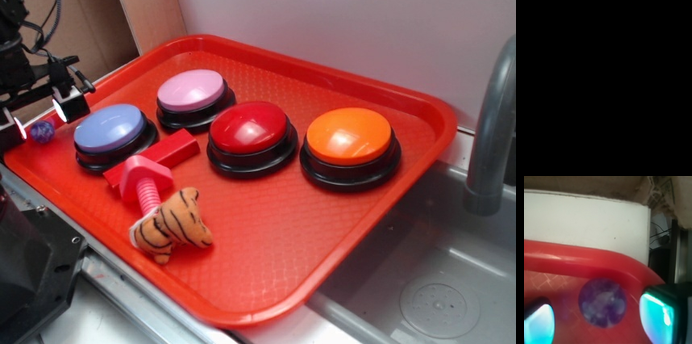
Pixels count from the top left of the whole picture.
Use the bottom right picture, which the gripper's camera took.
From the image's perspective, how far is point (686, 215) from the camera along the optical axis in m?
0.079

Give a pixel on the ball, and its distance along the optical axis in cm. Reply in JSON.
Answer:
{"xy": [602, 303], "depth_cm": 5.7}

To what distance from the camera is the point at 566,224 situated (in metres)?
0.084

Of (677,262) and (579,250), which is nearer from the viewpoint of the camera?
(579,250)

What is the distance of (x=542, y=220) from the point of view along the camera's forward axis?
82 mm

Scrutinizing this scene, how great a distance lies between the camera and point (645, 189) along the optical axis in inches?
3.49

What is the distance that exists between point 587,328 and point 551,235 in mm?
71

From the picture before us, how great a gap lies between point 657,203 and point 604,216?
0.044 meters

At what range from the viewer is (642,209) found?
0.095m

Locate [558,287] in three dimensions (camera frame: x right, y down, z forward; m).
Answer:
(-0.033, 0.018, 0.075)

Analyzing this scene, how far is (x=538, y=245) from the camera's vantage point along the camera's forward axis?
0.204 feet

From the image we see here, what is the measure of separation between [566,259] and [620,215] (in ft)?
0.182

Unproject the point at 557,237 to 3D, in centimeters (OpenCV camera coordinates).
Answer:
(-3.7, -1.7, 8.2)

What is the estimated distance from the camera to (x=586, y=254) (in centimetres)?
6.5

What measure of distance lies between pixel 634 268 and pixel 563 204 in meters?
0.072

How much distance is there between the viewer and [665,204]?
9.0cm

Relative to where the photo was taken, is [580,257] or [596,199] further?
[596,199]
